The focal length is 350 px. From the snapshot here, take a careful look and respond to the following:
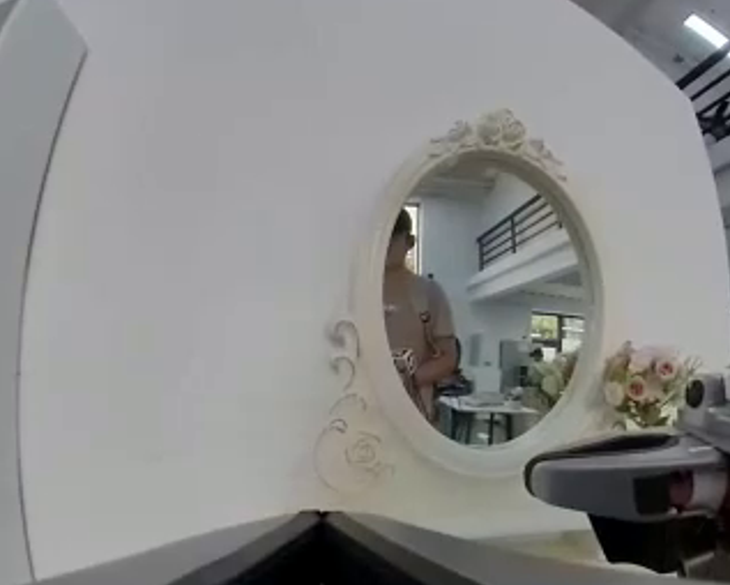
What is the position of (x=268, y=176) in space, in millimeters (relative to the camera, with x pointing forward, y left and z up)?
(299, 83, 105)

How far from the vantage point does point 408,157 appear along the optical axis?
30.5 cm

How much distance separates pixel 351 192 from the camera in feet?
0.973

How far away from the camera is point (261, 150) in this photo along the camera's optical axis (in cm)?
30.6

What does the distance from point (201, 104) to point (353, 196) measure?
0.184m

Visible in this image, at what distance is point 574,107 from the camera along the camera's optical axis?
0.345m

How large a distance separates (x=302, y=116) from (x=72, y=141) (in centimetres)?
24.4

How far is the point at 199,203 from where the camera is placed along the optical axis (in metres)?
0.286

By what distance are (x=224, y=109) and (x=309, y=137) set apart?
9.1cm

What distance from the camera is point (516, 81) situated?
1.124 ft

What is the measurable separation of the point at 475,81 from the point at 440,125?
2.99 inches

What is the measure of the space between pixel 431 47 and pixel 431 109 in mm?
84

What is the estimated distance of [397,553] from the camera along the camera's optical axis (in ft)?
0.234

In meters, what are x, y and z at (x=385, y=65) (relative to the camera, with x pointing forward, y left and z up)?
(0.333, -0.025, 0.230)

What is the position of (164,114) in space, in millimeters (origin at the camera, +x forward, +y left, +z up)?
(302, 192, 186)

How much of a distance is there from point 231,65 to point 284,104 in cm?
8.1

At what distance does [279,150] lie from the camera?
308 mm

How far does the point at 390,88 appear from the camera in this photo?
329 mm
